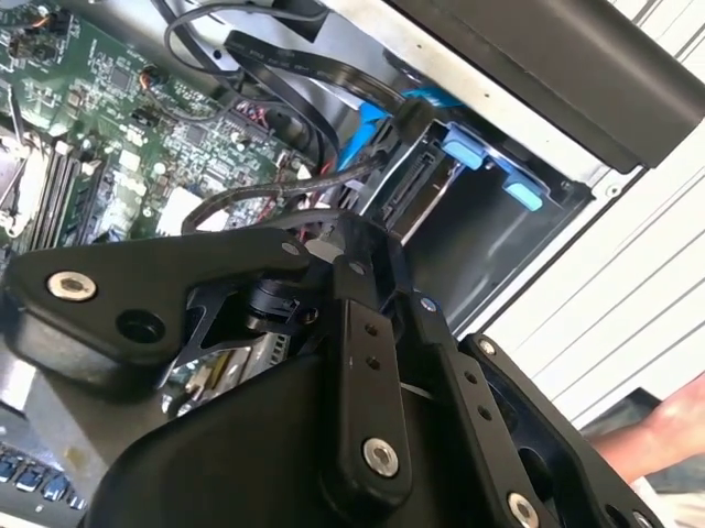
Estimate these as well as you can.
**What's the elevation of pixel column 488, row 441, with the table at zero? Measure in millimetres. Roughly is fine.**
261

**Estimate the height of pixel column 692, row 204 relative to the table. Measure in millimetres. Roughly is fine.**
0

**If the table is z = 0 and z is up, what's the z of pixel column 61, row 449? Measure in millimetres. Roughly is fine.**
272

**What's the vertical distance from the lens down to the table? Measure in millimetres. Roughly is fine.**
311

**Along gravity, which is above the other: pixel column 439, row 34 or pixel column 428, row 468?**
pixel column 428, row 468

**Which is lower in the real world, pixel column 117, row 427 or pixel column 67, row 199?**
pixel column 67, row 199

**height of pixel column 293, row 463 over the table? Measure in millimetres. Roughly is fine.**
271

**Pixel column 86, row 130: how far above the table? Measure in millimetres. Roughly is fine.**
0

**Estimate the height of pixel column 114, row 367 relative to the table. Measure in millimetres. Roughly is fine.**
265

